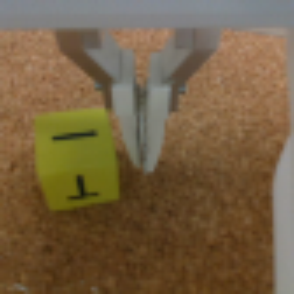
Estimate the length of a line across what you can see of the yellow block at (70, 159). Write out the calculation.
Physical span ≈ 3.4 cm
Edge pixels: (36, 159), (117, 159)
Span in pixels = 117 − 36 = 81 px
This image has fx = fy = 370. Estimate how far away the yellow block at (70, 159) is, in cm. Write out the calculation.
Distance = focal length × physical span / span in pixels = 370 × 3.4 / 81 = 15.5 cm
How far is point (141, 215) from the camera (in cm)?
17.7
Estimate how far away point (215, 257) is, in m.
0.166
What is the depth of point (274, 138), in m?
0.206
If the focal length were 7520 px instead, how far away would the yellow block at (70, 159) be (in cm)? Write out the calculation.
Distance = focal length × physical span / span in pixels = 7520 × 3.4 / 81 = 315.7 cm
